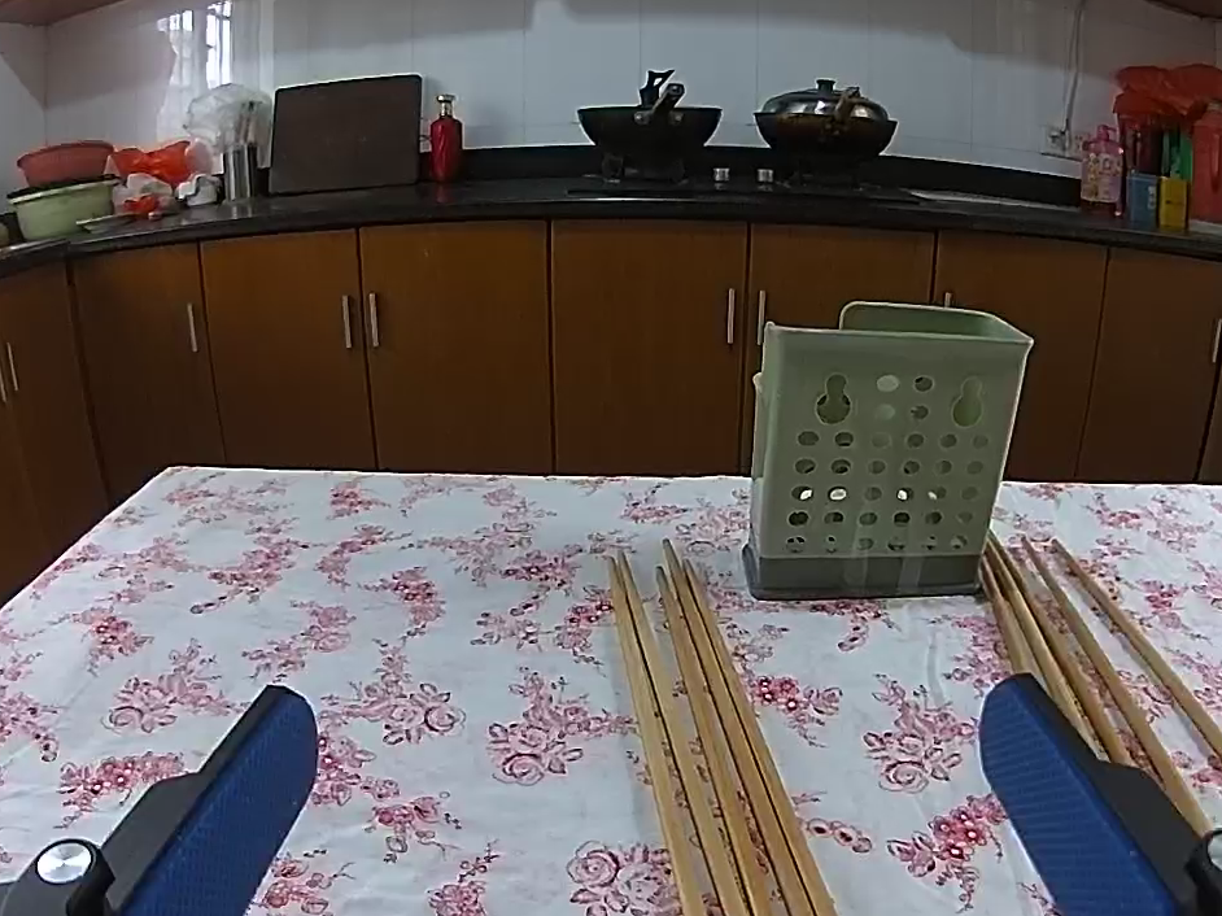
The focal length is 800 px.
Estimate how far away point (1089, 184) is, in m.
1.89
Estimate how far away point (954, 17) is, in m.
1.80
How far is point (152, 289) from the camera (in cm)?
146.6
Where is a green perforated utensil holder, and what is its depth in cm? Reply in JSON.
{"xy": [886, 415], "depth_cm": 36.9}
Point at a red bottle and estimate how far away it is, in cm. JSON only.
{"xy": [446, 139], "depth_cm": 184.4}
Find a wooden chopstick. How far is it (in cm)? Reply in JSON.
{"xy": [634, 644], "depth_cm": 36.2}
